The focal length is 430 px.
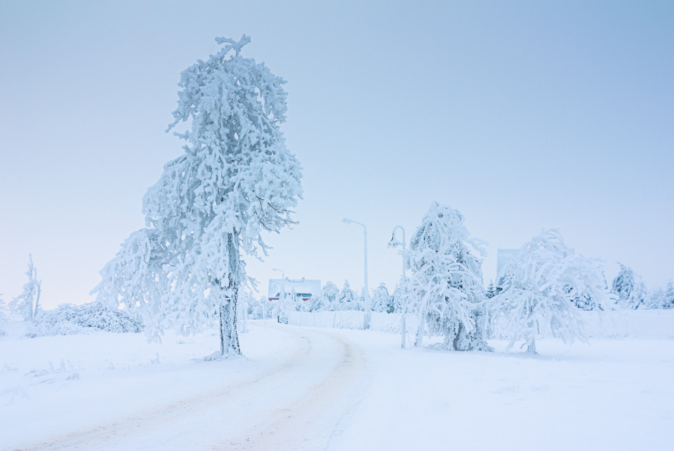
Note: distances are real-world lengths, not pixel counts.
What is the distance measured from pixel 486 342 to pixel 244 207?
12978 millimetres

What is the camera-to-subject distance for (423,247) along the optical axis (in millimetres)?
20594

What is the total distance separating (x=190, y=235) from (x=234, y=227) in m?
1.63

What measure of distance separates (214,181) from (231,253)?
2697mm

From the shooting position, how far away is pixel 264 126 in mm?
15898

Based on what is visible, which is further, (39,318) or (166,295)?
(39,318)

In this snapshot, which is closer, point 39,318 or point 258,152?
point 258,152

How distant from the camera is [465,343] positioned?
19781 millimetres

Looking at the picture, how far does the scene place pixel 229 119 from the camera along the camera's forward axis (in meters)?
16.1

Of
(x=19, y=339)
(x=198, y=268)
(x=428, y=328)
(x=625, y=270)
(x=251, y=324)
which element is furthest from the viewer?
(x=625, y=270)

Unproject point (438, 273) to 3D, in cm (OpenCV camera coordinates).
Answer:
(465, 220, 1959)

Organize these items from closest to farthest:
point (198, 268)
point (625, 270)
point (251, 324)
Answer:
point (198, 268)
point (251, 324)
point (625, 270)

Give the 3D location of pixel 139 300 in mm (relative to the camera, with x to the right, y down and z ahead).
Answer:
(-6769, 2561, 14648)

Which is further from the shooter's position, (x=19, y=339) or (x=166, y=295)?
(x=19, y=339)

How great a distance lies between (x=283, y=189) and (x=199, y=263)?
142 inches

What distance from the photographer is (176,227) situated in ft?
50.0

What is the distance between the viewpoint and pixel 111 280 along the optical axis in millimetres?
13883

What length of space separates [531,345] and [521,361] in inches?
167

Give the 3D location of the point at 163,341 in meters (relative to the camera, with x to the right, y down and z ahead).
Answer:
(-11.24, 7.50, 27.78)

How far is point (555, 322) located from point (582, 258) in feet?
9.27

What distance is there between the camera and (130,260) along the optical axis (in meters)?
14.1

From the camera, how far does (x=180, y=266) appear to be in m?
14.0

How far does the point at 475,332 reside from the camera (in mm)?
19828
